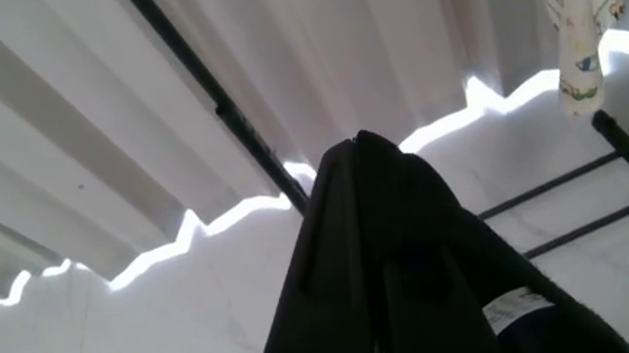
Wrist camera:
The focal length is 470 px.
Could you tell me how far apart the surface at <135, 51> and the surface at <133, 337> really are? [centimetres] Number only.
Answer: 84.7
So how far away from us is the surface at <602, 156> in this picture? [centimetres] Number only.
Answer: 115.1
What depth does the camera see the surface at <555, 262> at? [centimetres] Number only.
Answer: 108.1
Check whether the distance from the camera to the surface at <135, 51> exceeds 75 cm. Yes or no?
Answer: yes
